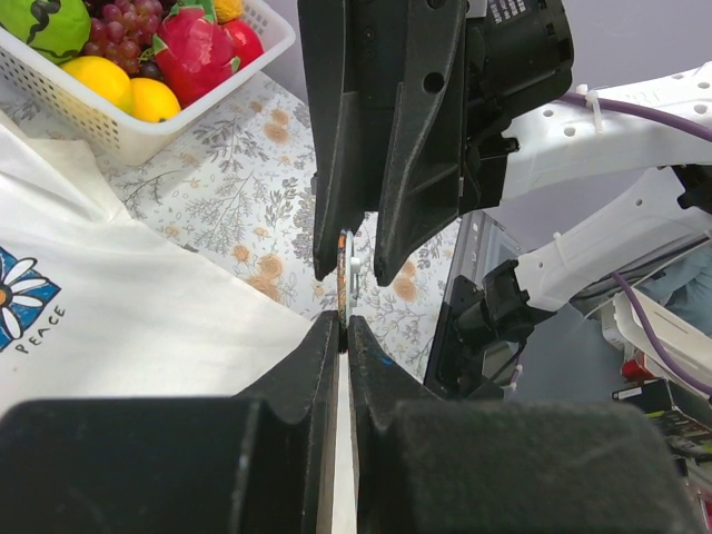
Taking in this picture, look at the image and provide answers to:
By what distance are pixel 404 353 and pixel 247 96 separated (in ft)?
1.48

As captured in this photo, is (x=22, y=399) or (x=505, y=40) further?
(x=22, y=399)

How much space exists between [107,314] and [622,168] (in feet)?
1.51

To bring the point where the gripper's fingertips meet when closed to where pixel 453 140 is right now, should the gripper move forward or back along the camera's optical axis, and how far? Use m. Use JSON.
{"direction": "forward", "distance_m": 0.040}

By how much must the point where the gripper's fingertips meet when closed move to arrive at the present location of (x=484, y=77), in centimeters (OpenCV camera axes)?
(7.8, -12.6, 9.3)

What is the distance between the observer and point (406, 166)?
0.16 m

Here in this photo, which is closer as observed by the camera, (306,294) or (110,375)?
(110,375)

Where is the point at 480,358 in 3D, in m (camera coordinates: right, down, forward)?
(0.186, 0.123, 0.610)

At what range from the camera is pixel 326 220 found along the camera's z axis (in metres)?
0.16

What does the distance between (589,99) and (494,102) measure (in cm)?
10.2

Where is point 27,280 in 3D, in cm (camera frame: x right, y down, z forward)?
(-28.7, 0.9, 38.7)

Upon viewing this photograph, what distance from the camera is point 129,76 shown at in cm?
49.6

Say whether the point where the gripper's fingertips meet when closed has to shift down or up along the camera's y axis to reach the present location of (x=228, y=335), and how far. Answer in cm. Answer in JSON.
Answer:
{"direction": "down", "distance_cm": 4.9}

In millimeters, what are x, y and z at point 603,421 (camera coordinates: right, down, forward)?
(19, 11, 33)

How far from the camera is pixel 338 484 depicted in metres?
0.44

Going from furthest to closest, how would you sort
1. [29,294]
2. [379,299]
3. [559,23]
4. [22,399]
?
[379,299]
[29,294]
[22,399]
[559,23]

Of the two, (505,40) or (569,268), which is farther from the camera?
(569,268)

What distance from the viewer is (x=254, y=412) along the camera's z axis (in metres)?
0.04

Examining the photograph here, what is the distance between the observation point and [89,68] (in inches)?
16.72

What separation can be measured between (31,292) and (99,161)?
6.87 inches

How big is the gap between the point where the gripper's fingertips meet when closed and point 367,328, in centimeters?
2.4

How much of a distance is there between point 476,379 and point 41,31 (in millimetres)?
618

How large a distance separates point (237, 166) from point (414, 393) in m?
0.56

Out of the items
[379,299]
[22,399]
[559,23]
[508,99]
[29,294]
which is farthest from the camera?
[379,299]

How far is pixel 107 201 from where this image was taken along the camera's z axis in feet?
1.49

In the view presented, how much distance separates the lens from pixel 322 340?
0.376ft

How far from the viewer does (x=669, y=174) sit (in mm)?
384
